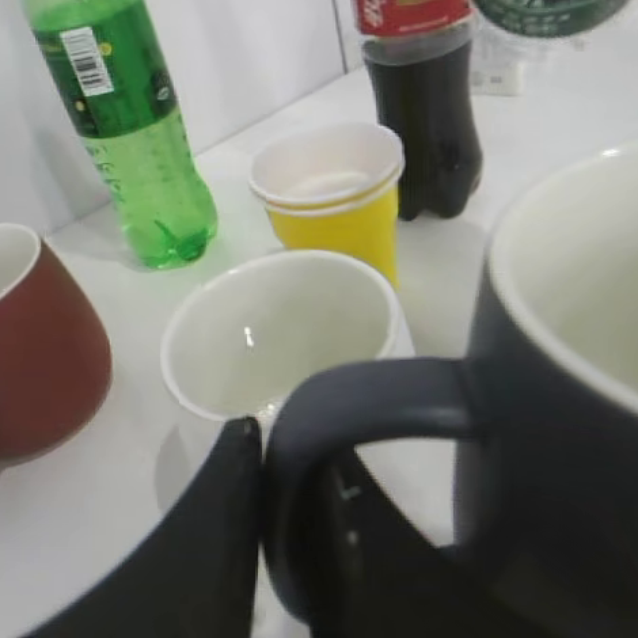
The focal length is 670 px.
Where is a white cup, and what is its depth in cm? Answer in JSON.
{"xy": [280, 334], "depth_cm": 25.8}
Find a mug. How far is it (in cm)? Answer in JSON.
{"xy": [591, 395], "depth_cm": 6.8}
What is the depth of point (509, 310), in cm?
8.0
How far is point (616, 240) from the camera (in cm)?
11.0
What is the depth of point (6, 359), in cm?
28.0
